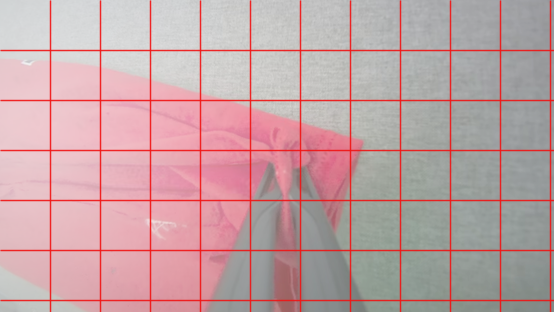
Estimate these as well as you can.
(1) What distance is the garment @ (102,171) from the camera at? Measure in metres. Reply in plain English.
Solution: The camera sees the garment @ (102,171) at a depth of 0.143 meters.
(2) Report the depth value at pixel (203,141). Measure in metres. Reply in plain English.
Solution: Seen from the camera, pixel (203,141) lies at a depth of 0.117 meters.
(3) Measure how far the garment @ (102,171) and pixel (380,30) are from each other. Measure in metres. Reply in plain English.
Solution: The estimated distance from pixel (380,30) to the garment @ (102,171) is 0.182 meters.
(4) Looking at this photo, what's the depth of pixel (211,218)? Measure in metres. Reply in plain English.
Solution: The estimated depth of pixel (211,218) from the camera is 0.121 meters.
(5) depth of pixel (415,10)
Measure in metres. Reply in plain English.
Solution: From the viewpoint of this photo, pixel (415,10) is 0.112 meters away.
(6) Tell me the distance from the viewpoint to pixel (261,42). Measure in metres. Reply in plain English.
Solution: Looking through the camera, pixel (261,42) is about 0.131 meters away.
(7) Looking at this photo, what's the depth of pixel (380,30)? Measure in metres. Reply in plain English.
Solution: Seen from the camera, pixel (380,30) lies at a depth of 0.115 meters.
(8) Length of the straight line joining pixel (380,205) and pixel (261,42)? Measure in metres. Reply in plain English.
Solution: The actual distance between pixel (380,205) and pixel (261,42) is close to 0.109 meters.
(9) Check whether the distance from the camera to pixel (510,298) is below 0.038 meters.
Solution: No.
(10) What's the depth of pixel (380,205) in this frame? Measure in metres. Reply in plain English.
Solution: The camera is separated from pixel (380,205) by 0.105 meters.
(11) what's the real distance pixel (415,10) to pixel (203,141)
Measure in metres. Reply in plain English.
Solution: Pixel (415,10) and pixel (203,141) sit about 0.129 meters from each other.
